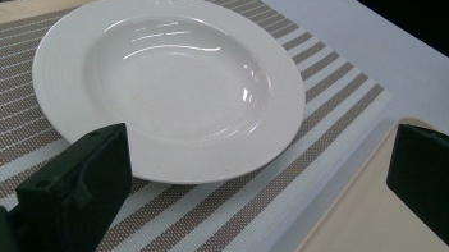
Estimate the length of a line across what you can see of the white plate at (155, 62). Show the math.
Actual size ≈ 20.0 cm
Opposite edges: (34, 66), (301, 110)
Size in pixels = √((301 - 34)² + (110 - 66)²) = 271 px
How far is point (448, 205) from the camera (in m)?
0.075
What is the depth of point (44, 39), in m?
0.207
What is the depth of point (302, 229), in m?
0.205
